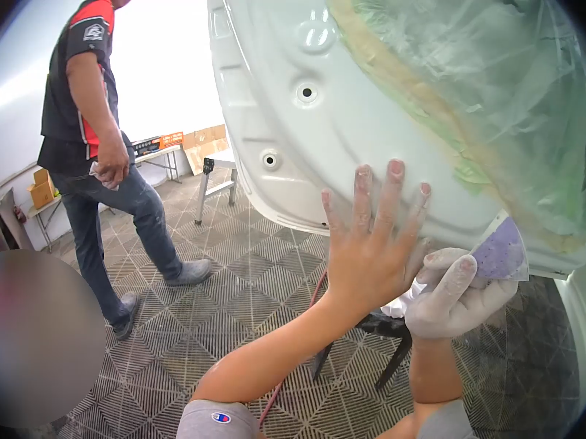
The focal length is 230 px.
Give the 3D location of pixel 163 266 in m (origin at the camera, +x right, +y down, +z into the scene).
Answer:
(-0.604, 0.219, 0.908)

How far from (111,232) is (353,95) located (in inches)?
85.43

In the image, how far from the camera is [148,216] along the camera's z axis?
732 mm

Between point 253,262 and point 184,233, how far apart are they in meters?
0.641

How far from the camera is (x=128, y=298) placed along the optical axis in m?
0.858

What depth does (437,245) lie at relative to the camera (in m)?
0.199

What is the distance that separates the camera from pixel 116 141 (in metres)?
0.389

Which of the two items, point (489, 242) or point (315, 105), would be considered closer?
point (489, 242)

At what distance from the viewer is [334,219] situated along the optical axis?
22.2 cm

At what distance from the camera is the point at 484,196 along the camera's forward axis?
16.0 cm

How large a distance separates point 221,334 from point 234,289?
10.82 inches

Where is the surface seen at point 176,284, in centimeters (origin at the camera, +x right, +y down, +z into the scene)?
(-61.8, 33.9, 103.7)

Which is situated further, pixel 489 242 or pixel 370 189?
pixel 370 189

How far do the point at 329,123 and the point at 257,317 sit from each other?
2.998 ft

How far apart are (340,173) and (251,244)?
126.6 cm

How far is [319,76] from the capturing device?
0.537ft

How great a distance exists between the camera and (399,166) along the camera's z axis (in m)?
0.172

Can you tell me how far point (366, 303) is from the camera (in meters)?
0.223

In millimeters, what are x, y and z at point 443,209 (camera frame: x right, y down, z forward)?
(147, -10, 184)

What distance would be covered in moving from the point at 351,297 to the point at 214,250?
1247 mm

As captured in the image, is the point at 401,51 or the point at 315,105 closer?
the point at 401,51
